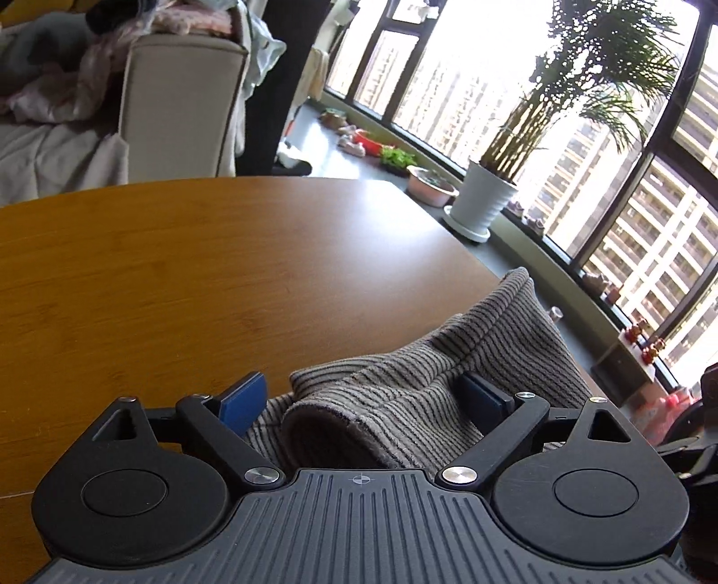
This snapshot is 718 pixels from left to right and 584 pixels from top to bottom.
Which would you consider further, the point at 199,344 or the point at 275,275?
the point at 275,275

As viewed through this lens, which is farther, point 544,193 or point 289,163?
point 544,193

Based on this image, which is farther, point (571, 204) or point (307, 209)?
point (571, 204)

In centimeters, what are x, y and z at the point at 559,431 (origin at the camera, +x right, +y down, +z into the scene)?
(5.6, 3.7, 7.6)

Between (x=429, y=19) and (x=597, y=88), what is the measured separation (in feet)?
5.259

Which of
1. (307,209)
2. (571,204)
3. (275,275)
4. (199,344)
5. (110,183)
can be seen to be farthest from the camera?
(571,204)

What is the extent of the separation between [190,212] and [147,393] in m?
0.176

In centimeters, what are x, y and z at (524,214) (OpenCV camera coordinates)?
(104.2, -52.0, 189.7)

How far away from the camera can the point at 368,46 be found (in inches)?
107.16

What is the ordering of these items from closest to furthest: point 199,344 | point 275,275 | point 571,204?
point 199,344 < point 275,275 < point 571,204

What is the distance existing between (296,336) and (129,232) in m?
0.160

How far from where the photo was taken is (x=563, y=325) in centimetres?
156.3

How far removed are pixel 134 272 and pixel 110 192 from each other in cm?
12.4

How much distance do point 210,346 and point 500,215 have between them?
2.082 meters

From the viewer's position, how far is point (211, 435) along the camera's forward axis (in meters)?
0.075

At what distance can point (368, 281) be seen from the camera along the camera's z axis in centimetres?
28.1

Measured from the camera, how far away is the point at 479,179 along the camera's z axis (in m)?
1.646

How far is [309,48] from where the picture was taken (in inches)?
38.99

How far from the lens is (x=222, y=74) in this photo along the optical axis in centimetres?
50.5

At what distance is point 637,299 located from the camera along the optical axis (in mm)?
1429

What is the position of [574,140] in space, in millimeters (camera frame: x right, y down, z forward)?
(1261, -916, 1514)

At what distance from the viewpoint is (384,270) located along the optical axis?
0.992 ft

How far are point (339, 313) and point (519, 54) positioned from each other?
243.5 centimetres
